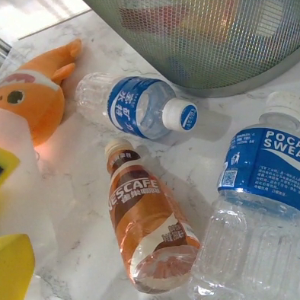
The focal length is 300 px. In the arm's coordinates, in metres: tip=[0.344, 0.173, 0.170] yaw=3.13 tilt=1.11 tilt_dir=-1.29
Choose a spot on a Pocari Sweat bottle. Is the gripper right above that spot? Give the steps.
Pocari Sweat bottle: at (267, 171)
Going straight down, the gripper lands at: (277, 292)
Gap right in the picture ≈ 0.010 m (as if seen from straight overhead; perspective puts the point's pixel left of the landing spot)
Gap up in the picture ≈ 0.066 m
Picture right, in the arm's axes = (cos(yaw), sin(yaw)) = (cos(3.13), sin(3.13)) = (-1.000, 0.012)
Picture up, in the arm's axes = (-sin(yaw), cos(yaw)) = (-0.012, -1.000)
Move = gap right × picture right + gap up × picture up = 0.010 × (-1.000, 0.012) + 0.066 × (-0.012, -1.000) = (-0.011, -0.066) m
New position = tip + move = (0.344, 0.173) + (-0.011, -0.066) = (0.333, 0.107) m
Length of the move = √((-0.011)² + (-0.066)²) = 0.067 m
Lined up (within 0.02 m)? 0.067 ≥ 0.02, so no
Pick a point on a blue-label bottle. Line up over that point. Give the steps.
Blue-label bottle: at (136, 107)
Going straight down, the gripper lands at: (277, 292)
Gap right in the picture ≈ -0.101 m
Gap up in the picture ≈ 0.163 m
Picture right, in the arm's axes = (cos(yaw), sin(yaw)) = (cos(3.13), sin(3.13)) = (-1.000, 0.012)
Picture up, in the arm's axes = (-sin(yaw), cos(yaw)) = (-0.012, -1.000)
Move = gap right × picture right + gap up × picture up = -0.101 × (-1.000, 0.012) + 0.163 × (-0.012, -1.000) = (0.099, -0.164) m
New position = tip + move = (0.344, 0.173) + (0.099, -0.164) = (0.443, 0.009) m
Length of the move = √(0.099² + (-0.164)²) = 0.192 m
Lined up before moving (within 0.02 m)? 0.192 ≥ 0.02, so no
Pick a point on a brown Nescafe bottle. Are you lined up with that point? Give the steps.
Brown Nescafe bottle: at (149, 216)
Going straight down, the gripper lands at: (277, 292)
Gap right in the picture ≈ -0.082 m
Gap up in the picture ≈ 0.054 m
Picture right, in the arm's axes = (cos(yaw), sin(yaw)) = (cos(3.13), sin(3.13)) = (-1.000, 0.012)
Picture up, in the arm's axes = (-sin(yaw), cos(yaw)) = (-0.012, -1.000)
Move = gap right × picture right + gap up × picture up = -0.082 × (-1.000, 0.012) + 0.054 × (-0.012, -1.000) = (0.081, -0.055) m
New position = tip + move = (0.344, 0.173) + (0.081, -0.055) = (0.425, 0.118) m
Length of the move = √(0.081² + (-0.055)²) = 0.098 m
Lined up (within 0.02 m)? 0.098 ≥ 0.02, so no
